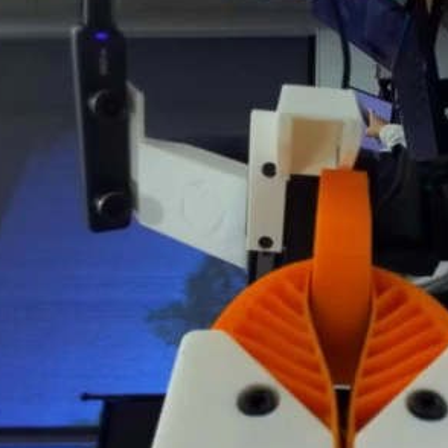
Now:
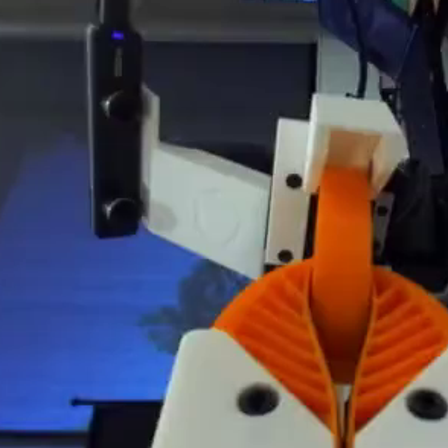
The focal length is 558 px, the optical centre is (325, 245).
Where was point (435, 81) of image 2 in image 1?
[428, 70]
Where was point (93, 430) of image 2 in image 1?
[104, 424]
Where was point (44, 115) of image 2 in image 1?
[45, 114]
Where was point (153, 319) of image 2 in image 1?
[159, 314]
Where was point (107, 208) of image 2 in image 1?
[98, 202]
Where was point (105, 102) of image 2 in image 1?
[92, 100]
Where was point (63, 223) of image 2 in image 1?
[67, 221]
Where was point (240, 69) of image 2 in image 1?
[238, 63]
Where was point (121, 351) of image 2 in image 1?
[128, 346]
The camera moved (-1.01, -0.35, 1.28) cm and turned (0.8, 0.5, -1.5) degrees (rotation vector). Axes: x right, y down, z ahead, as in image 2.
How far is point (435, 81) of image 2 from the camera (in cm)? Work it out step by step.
Same point in image 1: (428, 70)
Lens distortion: small
Corrected for the turn = (428, 70) rotated by (-0.8, -0.5, 1.5) degrees = (427, 81)
Disparity in x = 427 - 435 = -8 px, too small to triangulate
Depth: about 96.1 cm
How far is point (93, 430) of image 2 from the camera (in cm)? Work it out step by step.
Same point in image 1: (104, 424)
Lens distortion: small
Corrected for the turn = (104, 424) rotated by (-0.8, -0.5, 1.5) degrees = (93, 427)
Disparity in y = 427 - 430 = -3 px, too small to triangulate
Depth: about 178.5 cm
